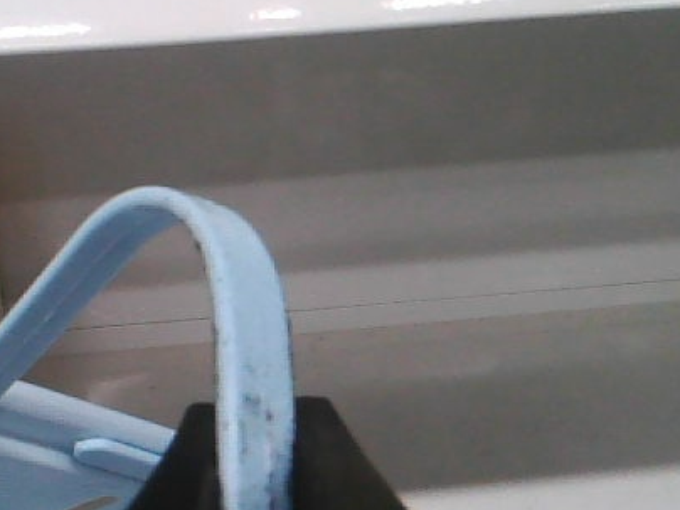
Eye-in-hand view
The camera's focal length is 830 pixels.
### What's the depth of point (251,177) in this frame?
Around 56.3 centimeters

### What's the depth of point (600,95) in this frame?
Around 60.5 centimeters

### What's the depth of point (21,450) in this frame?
Around 20.2 centimeters

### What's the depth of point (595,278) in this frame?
Around 67.0 centimeters

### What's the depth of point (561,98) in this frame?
Around 60.0 centimeters

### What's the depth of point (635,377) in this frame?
Around 58.0 centimeters

